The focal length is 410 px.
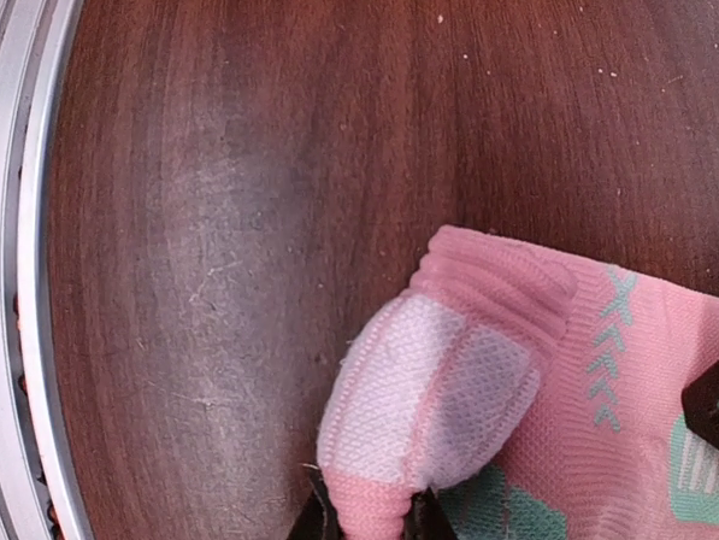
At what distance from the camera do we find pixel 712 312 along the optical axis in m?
0.101

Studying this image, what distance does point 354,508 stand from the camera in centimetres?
6.9

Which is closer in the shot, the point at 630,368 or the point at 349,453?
the point at 349,453

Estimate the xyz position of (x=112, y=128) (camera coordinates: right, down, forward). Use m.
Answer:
(-0.080, -0.046, 0.111)

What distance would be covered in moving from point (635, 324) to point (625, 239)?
29mm

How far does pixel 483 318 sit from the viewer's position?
0.088 m

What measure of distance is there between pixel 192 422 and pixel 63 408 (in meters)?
0.050

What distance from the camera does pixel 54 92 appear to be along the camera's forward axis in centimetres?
11.1

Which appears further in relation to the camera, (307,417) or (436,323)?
(307,417)

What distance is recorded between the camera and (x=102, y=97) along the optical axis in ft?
0.365

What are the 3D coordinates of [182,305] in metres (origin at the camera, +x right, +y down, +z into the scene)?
(-0.051, 0.010, 0.109)

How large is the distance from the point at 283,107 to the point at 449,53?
5.5 cm

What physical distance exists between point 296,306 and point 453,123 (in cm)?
6.9

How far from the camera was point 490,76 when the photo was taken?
114mm

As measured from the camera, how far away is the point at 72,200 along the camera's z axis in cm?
11.0

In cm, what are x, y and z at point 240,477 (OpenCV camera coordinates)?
(-3.6, 6.2, 10.7)

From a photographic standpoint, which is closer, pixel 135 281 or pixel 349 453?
pixel 349 453

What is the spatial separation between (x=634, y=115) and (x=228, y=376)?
0.159 metres

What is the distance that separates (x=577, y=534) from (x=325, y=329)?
0.322ft

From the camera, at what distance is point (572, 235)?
11.3 centimetres

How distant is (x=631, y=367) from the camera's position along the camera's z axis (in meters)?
0.101
